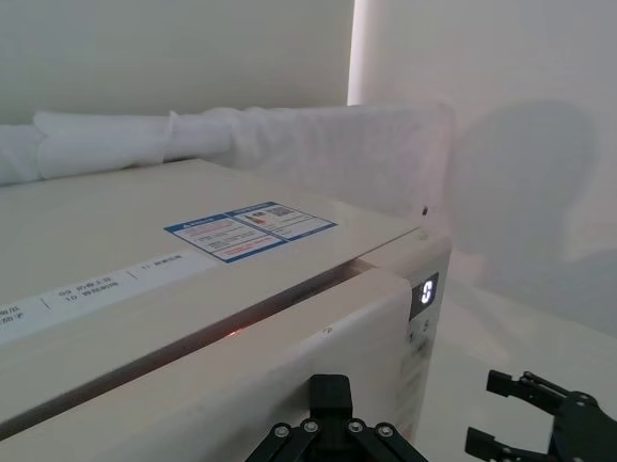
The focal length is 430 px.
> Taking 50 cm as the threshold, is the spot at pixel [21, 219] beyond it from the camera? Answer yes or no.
No
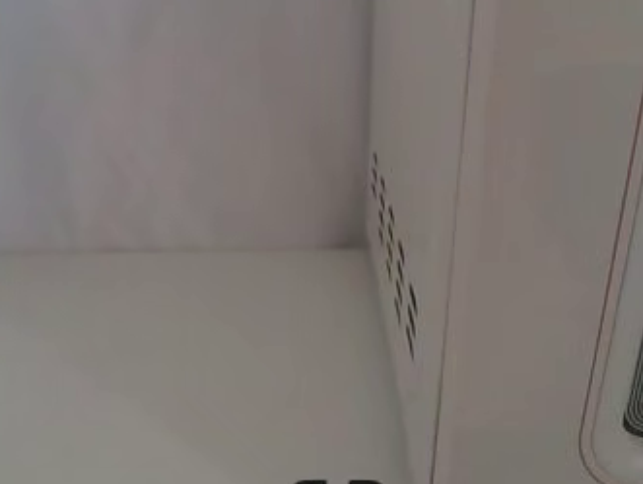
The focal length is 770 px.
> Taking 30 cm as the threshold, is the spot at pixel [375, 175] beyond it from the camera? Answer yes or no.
Yes
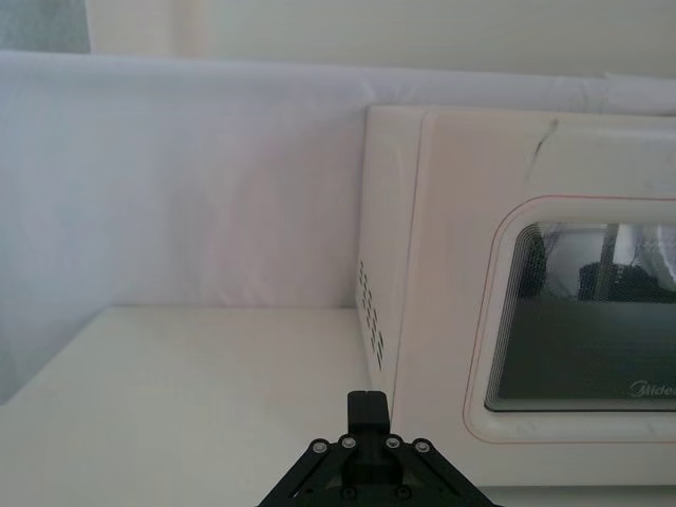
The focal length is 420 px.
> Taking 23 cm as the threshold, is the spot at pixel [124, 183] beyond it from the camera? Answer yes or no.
Yes
